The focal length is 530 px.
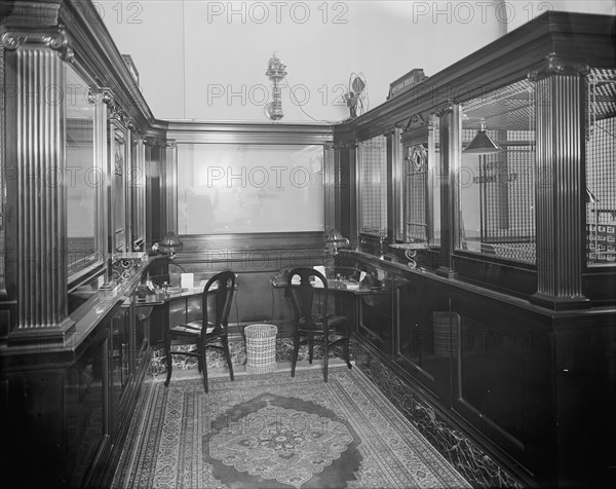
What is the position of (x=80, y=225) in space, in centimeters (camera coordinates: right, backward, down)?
(-125, -293, -10)

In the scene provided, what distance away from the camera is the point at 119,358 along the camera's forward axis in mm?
3494

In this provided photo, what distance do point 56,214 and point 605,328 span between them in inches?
101

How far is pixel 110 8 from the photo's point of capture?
5.99 m

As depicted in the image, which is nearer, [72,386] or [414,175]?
[72,386]

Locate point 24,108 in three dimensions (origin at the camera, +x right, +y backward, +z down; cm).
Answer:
(-120, -224, -57)

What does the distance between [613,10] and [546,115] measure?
1216 millimetres

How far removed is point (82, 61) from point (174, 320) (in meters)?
3.51

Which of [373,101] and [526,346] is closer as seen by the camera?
[526,346]

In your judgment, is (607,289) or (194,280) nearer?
(607,289)

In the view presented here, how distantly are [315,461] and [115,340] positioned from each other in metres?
1.53

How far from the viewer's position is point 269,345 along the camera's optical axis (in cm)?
562

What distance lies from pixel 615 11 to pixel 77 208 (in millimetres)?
3167

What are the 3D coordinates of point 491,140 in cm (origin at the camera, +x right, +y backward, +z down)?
(126, -367, -72)

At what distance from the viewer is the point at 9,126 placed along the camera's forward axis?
2.24 m

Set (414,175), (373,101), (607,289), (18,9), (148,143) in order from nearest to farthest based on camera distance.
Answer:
1. (18,9)
2. (607,289)
3. (414,175)
4. (148,143)
5. (373,101)

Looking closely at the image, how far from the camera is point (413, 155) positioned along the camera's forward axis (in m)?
4.50

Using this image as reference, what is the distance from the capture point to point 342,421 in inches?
165

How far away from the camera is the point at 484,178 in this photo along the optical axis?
150 inches

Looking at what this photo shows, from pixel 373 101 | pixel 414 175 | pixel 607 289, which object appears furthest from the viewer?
pixel 373 101

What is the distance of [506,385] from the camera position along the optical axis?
2939mm

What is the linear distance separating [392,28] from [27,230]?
5659 millimetres

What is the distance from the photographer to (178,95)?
20.3 ft
